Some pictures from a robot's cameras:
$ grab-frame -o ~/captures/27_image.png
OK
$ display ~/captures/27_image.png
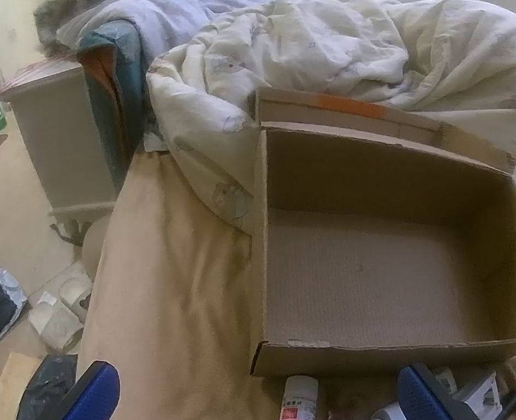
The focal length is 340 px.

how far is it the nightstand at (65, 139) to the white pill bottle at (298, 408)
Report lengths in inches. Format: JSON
{"answer_in": 33.3}
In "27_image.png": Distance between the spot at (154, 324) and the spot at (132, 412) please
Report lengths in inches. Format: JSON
{"answer_in": 3.4}
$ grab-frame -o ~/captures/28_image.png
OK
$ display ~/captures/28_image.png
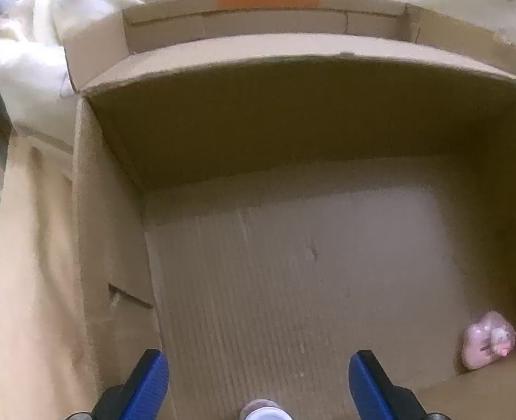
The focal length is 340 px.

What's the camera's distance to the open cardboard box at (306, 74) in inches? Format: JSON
{"answer_in": 6.0}
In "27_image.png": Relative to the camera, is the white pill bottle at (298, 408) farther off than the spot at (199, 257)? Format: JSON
{"answer": false}
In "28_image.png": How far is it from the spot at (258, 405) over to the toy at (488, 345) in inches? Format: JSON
{"answer_in": 6.5}
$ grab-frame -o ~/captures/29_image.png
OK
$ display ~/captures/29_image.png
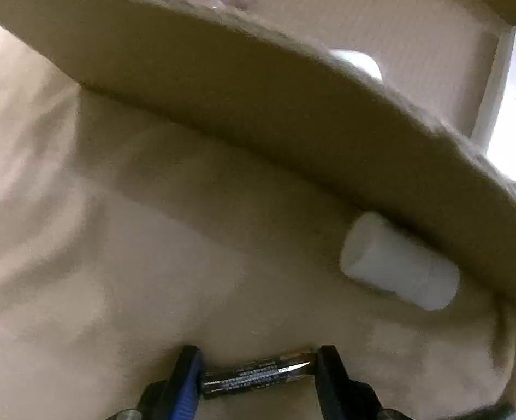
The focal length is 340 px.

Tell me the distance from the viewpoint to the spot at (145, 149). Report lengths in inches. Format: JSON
{"answer_in": 4.8}
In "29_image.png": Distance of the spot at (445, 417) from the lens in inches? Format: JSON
{"answer_in": 4.2}
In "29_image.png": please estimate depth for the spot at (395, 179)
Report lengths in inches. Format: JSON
{"answer_in": 3.0}
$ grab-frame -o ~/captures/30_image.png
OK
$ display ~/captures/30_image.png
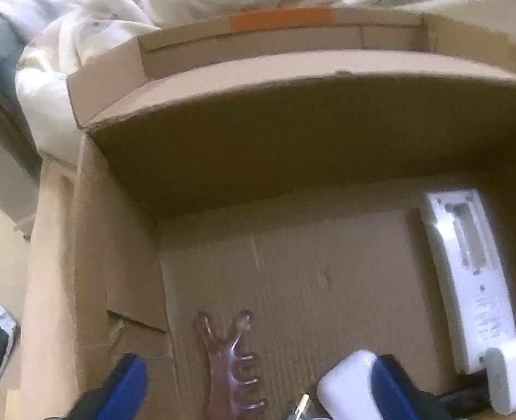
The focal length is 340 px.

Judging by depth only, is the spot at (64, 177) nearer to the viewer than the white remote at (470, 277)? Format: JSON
{"answer": false}
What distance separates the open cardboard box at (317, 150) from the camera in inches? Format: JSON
{"answer_in": 7.6}
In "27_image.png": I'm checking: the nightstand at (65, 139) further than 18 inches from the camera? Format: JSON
{"answer": true}
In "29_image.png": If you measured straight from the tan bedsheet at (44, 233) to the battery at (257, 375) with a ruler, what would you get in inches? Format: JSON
{"answer_in": 3.8}
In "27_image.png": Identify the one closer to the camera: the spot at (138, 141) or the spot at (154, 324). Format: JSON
{"answer": "spot at (154, 324)"}
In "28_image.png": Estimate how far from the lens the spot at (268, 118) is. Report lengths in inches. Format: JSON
{"answer_in": 7.1}
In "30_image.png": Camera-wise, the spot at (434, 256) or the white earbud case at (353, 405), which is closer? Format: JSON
{"answer": "white earbud case at (353, 405)"}
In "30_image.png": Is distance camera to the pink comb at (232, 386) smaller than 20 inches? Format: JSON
{"answer": true}
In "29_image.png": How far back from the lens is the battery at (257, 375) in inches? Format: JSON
{"answer_in": 3.9}
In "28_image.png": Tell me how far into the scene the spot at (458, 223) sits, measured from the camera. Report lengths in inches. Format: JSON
{"answer_in": 9.2}
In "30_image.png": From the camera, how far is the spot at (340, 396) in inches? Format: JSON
{"answer_in": 6.2}
